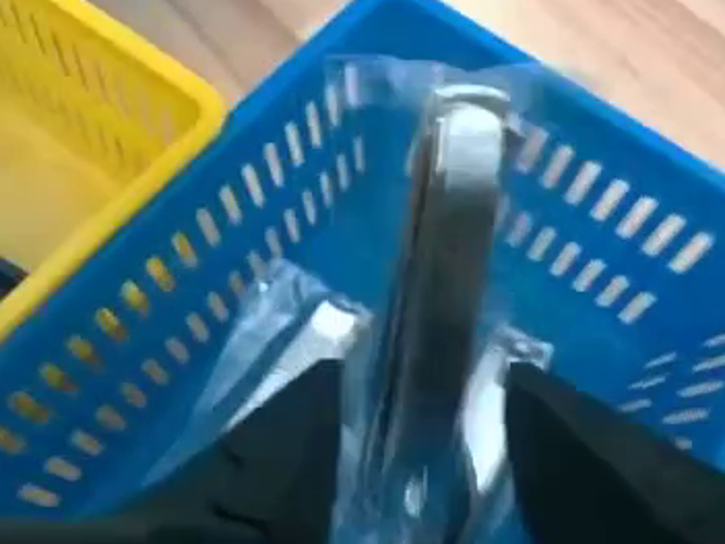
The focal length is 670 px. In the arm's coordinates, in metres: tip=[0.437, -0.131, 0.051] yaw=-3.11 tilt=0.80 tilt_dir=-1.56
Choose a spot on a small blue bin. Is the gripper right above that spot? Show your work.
Small blue bin: pixel (628, 286)
Going straight down, the gripper lands at: (437, 383)
Error right in the picture ≈ 0.053 m
Error up in the picture ≈ 0.037 m
Picture right, in the arm's axes = (cos(yaw), sin(yaw)) = (cos(-3.11), sin(-3.11)) = (-1.000, -0.032)
Picture up, in the arm's axes = (-sin(yaw), cos(yaw)) = (0.032, -1.000)
Move = error right × picture right + error up × picture up = 0.053 × (-1.000, -0.032) + 0.037 × (0.032, -1.000) = (-0.052, -0.039) m
Goal = tip + move = (0.437, -0.131) + (-0.052, -0.039) = (0.385, -0.170) m
Length of the move = √((-0.052)² + (-0.039)²) = 0.065 m
Lined up (within 0.02 m)? 0.065 ≥ 0.02, so no
